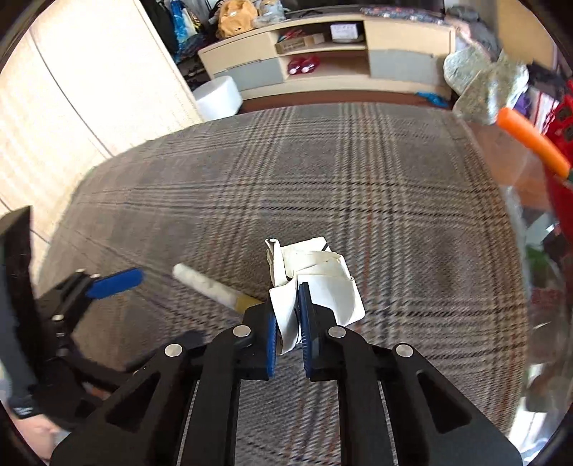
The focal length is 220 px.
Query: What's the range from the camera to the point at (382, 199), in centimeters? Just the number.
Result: 16.2
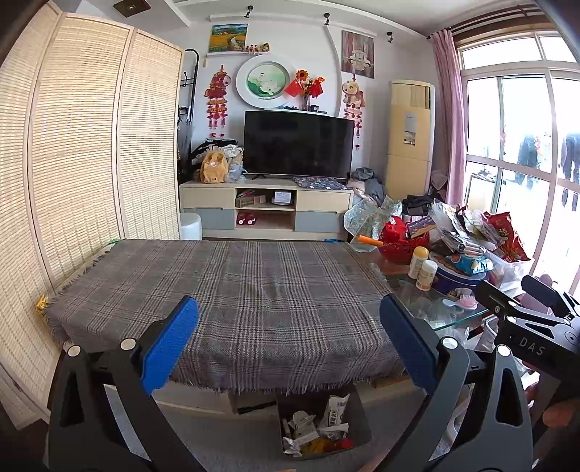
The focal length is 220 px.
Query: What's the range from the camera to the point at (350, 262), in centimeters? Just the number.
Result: 73.1
